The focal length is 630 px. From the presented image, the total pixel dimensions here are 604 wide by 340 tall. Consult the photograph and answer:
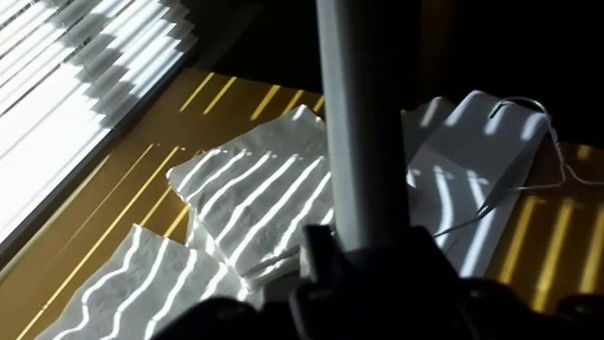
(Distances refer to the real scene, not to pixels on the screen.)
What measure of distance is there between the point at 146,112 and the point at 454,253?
1.203 feet

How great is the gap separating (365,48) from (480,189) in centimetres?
43.9

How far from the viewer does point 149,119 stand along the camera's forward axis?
687 millimetres

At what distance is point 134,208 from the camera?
599mm

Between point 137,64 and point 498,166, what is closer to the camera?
point 498,166

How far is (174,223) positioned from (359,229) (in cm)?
44.9

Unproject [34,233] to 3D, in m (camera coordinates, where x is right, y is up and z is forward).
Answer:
(-0.257, -0.060, 0.588)

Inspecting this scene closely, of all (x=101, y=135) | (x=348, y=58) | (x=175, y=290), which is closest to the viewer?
(x=348, y=58)

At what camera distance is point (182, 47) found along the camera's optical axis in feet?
2.464

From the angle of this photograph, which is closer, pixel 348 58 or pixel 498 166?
pixel 348 58

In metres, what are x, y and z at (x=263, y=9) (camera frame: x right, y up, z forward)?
(-0.057, 0.235, 0.940)

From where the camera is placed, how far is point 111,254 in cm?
56.0

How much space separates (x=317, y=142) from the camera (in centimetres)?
62.2

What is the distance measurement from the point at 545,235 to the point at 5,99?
47.7 centimetres

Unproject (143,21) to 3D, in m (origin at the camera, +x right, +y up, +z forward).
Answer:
(-0.173, 0.162, 0.685)

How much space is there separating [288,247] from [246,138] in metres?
0.157

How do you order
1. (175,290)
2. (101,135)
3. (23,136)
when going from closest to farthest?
(175,290)
(23,136)
(101,135)

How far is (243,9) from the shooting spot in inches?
35.21

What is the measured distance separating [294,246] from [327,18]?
38.8cm

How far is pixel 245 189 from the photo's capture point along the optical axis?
57.8 centimetres

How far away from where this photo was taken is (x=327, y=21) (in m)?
0.148

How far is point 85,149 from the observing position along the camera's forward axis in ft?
2.102

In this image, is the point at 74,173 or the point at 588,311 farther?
the point at 74,173
